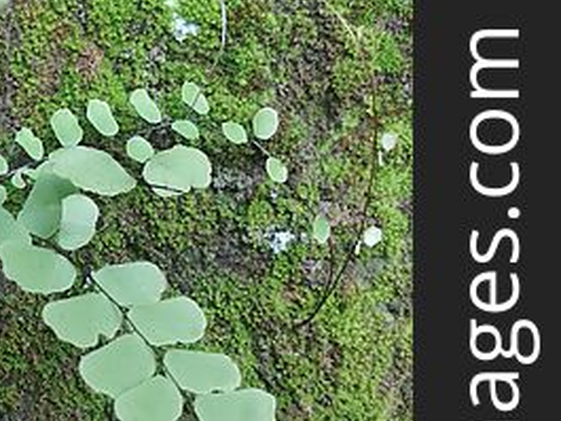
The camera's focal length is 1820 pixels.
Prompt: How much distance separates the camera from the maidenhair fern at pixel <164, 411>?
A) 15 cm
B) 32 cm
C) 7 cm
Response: B)

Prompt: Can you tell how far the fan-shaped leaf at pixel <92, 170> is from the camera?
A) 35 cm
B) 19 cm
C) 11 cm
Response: A)

